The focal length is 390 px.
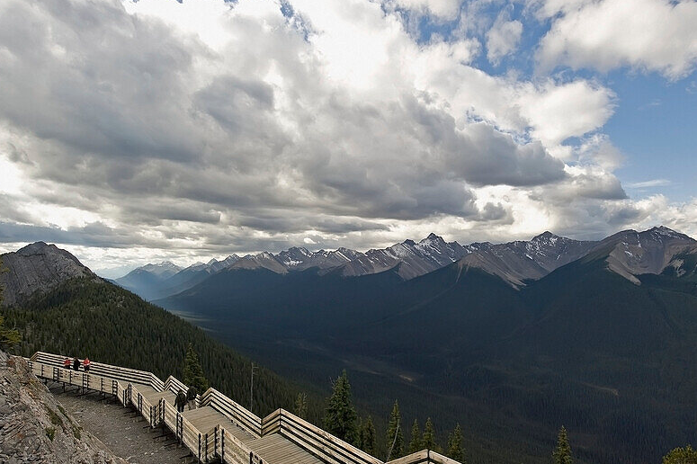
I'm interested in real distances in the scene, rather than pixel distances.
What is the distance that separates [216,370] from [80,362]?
48282 mm

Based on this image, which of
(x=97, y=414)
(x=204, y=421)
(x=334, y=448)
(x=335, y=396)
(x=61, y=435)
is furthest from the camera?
(x=335, y=396)

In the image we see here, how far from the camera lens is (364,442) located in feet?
131

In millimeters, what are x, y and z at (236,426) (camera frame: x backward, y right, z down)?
(-17552, -4913, 8754)

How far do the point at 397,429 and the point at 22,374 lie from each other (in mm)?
31403

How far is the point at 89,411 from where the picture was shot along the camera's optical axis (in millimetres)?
22568

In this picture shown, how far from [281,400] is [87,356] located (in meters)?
34.9

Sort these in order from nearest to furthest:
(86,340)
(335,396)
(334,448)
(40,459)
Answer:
(40,459) → (334,448) → (335,396) → (86,340)

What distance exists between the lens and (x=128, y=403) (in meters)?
22.6

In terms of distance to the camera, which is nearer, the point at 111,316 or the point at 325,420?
the point at 325,420

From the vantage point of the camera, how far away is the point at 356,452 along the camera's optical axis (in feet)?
42.3

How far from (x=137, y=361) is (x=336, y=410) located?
40.7 metres

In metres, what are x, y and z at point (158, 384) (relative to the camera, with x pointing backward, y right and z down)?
(-24.58, -11.48, 9.47)

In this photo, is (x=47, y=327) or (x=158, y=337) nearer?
(x=47, y=327)

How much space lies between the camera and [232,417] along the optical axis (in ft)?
60.5

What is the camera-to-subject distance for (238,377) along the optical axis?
77.8 metres

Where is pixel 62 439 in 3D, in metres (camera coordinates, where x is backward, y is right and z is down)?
(-10.54, -7.36, 5.44)

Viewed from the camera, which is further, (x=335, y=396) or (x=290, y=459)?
(x=335, y=396)

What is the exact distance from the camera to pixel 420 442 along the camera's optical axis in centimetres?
4004

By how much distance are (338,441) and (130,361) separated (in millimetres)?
58294

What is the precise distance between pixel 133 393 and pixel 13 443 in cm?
1434

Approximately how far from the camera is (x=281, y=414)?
16.2m

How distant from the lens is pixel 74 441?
1105cm
